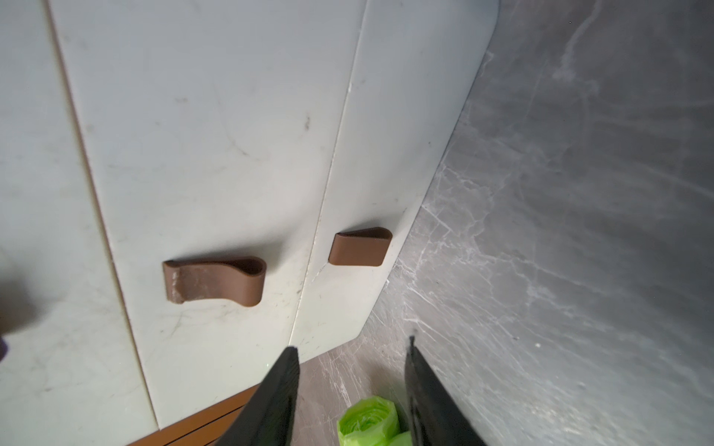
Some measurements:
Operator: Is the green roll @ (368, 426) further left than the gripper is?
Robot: no
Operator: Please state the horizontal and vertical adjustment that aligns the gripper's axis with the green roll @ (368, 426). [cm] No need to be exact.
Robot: 1 cm to the right, then 13 cm down
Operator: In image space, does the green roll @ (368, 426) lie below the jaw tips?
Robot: yes
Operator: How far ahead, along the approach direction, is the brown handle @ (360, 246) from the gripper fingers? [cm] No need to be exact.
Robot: 6 cm
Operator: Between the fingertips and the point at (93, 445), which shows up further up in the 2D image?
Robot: the fingertips
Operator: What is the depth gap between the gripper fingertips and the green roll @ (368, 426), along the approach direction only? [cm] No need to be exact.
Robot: 4 cm
